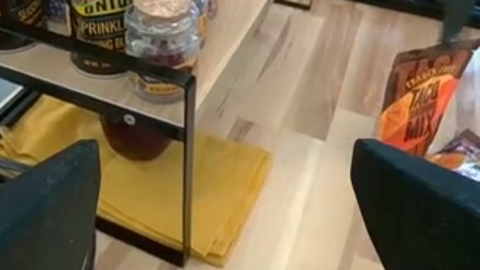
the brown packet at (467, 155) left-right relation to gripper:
Right.
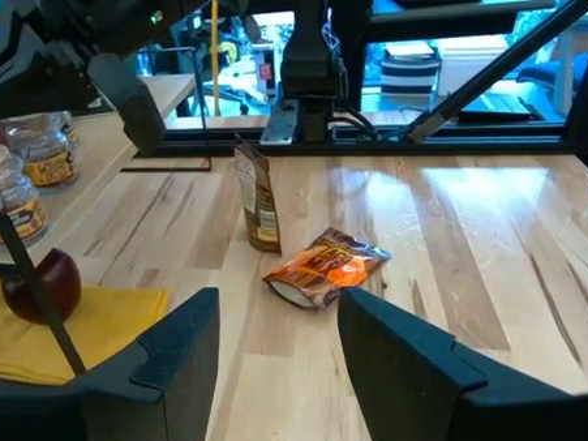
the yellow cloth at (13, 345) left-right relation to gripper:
Left.
